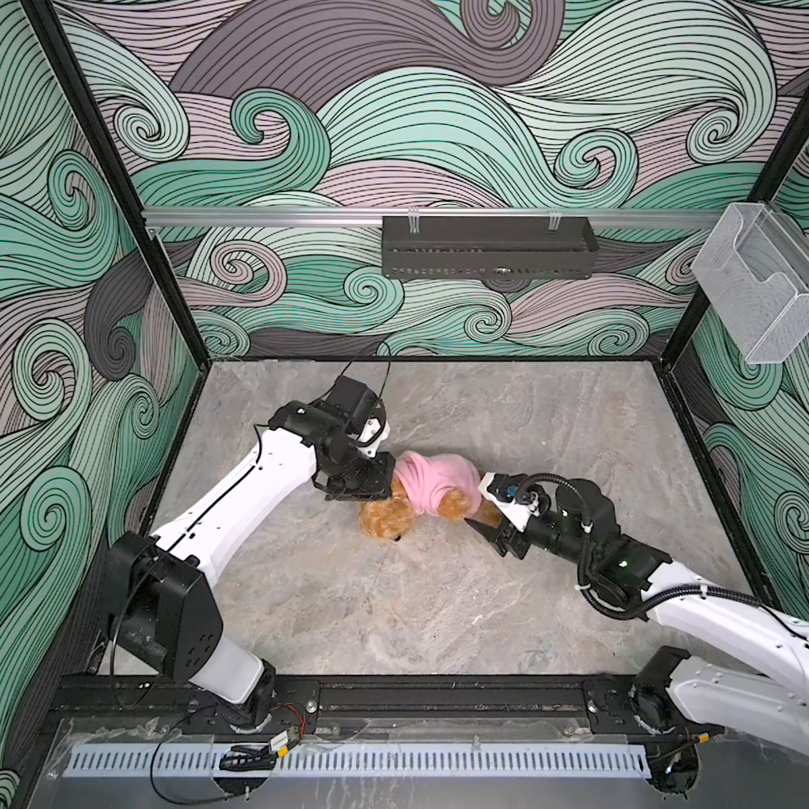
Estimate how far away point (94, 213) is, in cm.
86.2
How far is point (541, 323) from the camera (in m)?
1.202
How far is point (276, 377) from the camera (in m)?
1.206
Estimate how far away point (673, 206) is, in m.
0.969
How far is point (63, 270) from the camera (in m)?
0.789
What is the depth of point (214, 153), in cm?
88.6
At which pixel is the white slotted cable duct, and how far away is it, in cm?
(628, 760), 70.8 cm
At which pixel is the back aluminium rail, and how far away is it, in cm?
(150, 216), 96.3 cm
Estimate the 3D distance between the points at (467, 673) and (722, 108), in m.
1.030
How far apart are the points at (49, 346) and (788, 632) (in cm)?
100.8
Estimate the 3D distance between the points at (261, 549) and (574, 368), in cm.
82.9
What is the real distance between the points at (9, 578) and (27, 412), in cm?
23.2
